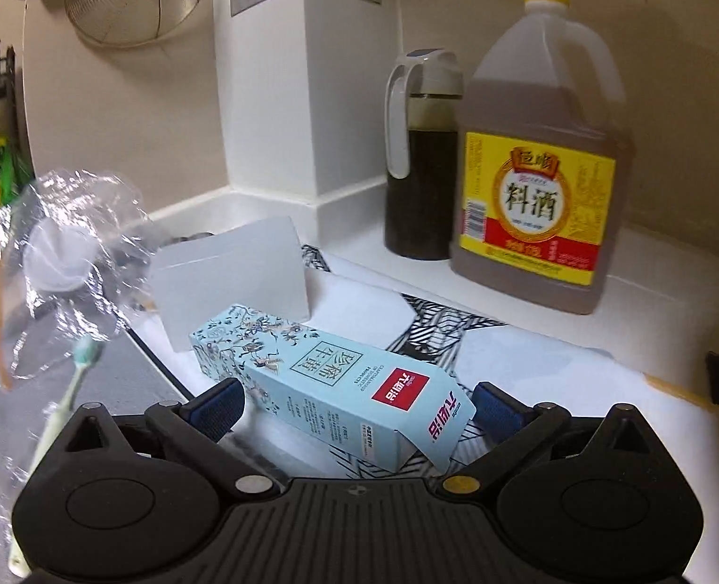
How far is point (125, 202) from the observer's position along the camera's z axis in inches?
10.20

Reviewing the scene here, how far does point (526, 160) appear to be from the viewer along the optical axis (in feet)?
0.704

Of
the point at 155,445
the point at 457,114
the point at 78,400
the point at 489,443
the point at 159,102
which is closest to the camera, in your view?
the point at 155,445

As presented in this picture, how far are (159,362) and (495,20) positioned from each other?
42.2 cm

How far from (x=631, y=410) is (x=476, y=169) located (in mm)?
213

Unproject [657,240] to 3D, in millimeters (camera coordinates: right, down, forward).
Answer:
(286, -51, 246)

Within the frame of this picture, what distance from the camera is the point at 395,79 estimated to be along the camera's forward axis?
0.823 feet

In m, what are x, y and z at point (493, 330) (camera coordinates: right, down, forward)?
(0.078, 0.022, 0.193)

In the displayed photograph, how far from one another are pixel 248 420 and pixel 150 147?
30.8cm

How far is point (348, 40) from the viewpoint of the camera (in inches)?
11.00

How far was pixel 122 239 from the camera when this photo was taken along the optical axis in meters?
0.245

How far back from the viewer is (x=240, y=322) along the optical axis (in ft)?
0.530

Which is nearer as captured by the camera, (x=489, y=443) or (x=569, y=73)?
(x=489, y=443)

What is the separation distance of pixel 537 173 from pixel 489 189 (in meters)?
0.041

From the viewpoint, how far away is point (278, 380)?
12.4 centimetres

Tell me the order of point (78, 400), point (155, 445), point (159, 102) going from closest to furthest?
point (155, 445)
point (78, 400)
point (159, 102)

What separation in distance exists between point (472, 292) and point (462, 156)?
0.110 m

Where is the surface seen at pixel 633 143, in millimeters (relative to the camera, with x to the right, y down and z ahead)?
(196, -108, 179)

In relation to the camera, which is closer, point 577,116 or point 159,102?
point 577,116

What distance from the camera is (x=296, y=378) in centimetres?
12.4

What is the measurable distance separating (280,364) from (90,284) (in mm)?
207

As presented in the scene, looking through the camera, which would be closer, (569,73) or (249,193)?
(569,73)

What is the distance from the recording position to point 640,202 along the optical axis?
25.0 cm
